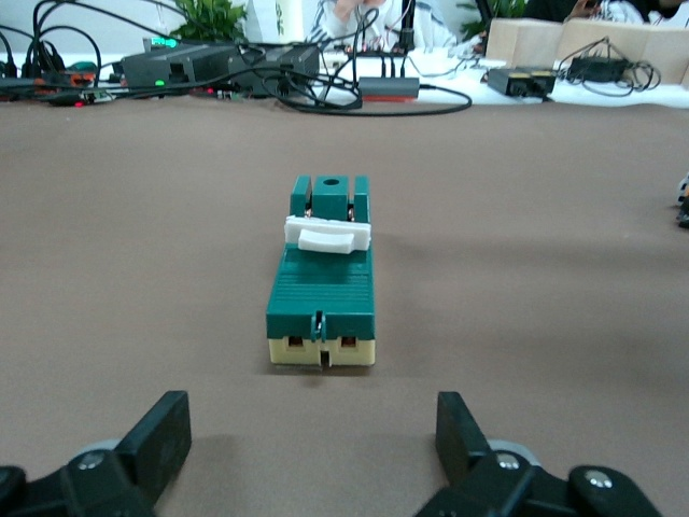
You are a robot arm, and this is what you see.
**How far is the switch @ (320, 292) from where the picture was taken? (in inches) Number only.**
6.8

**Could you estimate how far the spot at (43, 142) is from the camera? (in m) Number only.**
0.456

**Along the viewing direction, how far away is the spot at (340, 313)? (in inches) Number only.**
6.4

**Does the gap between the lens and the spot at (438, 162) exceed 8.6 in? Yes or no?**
yes

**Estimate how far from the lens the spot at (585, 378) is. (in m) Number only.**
0.170

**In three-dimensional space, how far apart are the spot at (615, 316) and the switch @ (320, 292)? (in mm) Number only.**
147

